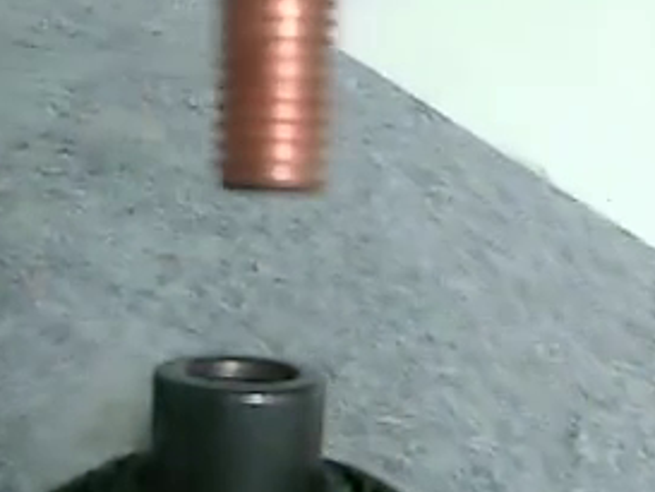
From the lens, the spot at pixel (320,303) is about 0.36 metres away.
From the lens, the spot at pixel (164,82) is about 0.45 metres away.
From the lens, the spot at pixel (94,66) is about 0.44 metres away.
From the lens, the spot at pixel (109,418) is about 0.28 metres away.
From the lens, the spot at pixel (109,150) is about 0.39 metres away.
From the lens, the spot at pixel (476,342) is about 0.37 metres away.
